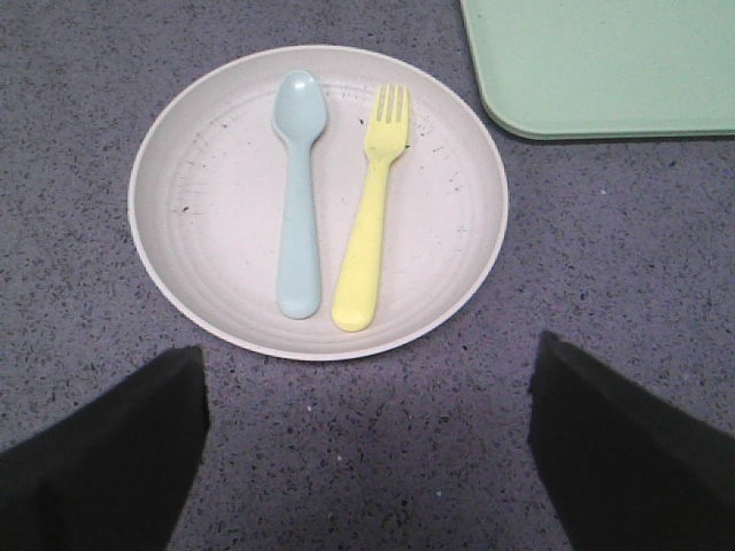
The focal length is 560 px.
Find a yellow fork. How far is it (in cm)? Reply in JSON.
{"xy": [386, 138], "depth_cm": 34.1}
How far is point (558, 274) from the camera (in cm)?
30.9
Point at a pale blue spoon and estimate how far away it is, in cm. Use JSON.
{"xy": [300, 114], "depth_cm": 34.1}
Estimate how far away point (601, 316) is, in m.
0.298
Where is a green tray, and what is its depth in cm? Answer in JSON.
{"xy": [570, 69], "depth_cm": 38.0}
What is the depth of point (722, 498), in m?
0.065
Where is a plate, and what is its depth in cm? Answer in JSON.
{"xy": [208, 178], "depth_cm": 32.5}
